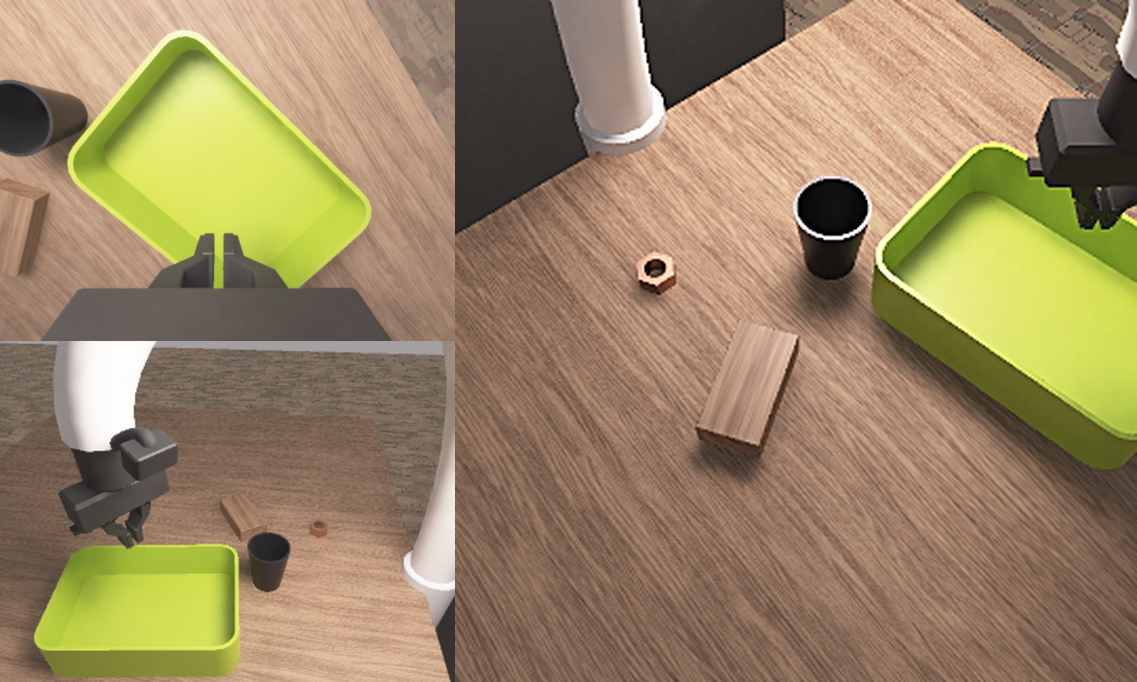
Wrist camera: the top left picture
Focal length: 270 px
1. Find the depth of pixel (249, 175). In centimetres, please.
About 32.2cm
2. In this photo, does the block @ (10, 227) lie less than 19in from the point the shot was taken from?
Yes
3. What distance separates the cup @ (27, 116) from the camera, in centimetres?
About 27.4cm
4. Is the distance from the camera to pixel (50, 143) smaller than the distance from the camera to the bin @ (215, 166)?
Yes
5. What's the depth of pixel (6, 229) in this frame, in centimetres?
About 31.0cm
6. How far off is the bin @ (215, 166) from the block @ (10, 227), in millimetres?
About 247mm
